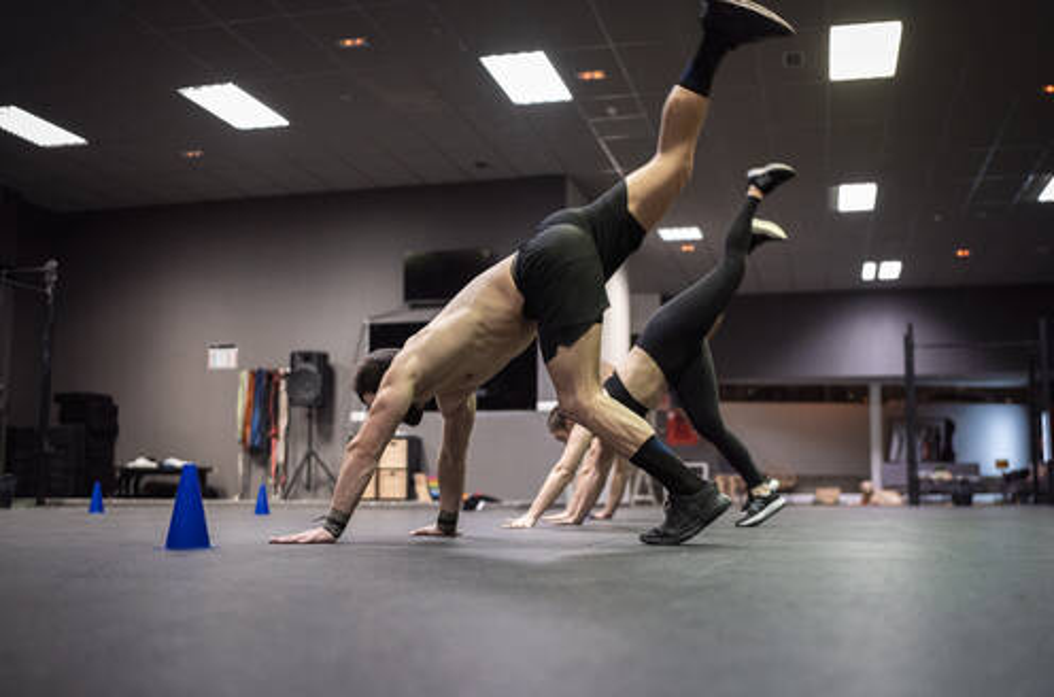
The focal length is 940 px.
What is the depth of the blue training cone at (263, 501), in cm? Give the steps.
Edge pixels: (265, 484), (261, 515)
Actual size ≈ 19.6 cm
Size in pixels = sqrt((265 - 261)^2 + (515 - 484)^2) = 31 px
Depth = focal length * actual size / size in pixels = 940 * 19.6 / 31 = 594.3 cm
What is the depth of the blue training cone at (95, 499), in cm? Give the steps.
Edge pixels: (96, 480), (96, 514)
Actual size ≈ 20.4 cm
Size in pixels = 514 - 480 = 34 px
Depth = focal length * actual size / size in pixels = 940 * 20.4 / 34 = 564.0 cm
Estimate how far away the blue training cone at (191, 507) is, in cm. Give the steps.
Edge pixels: (188, 463), (187, 550)
Actual size ≈ 24.0 cm
Size in pixels = sqrt((188 - 187)^2 + (550 - 463)^2) = 87 px
Depth = focal length * actual size / size in pixels = 940 * 24.0 / 87 = 259.3 cm
